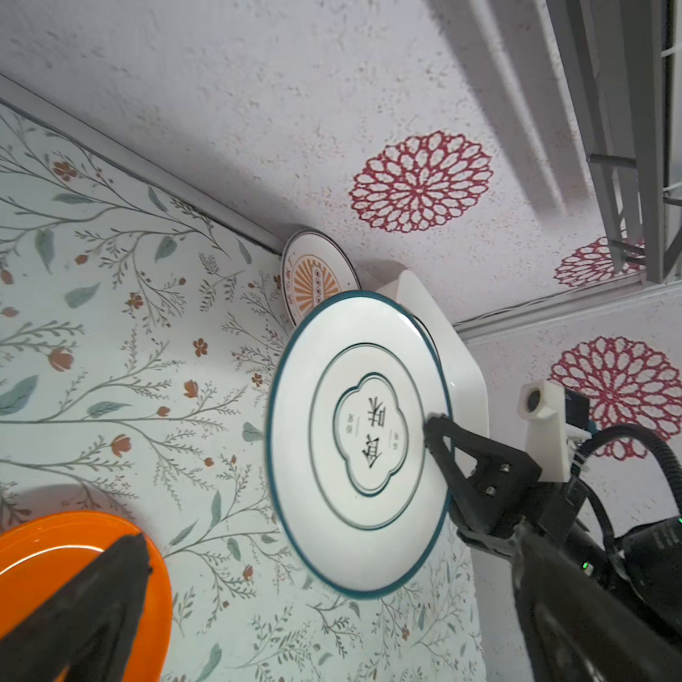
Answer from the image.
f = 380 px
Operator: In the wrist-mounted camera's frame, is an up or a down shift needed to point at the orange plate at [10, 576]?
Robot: down
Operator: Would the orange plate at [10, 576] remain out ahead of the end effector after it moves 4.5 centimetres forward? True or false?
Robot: true
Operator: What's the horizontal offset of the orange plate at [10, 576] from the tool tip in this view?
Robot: left by 18.7 centimetres
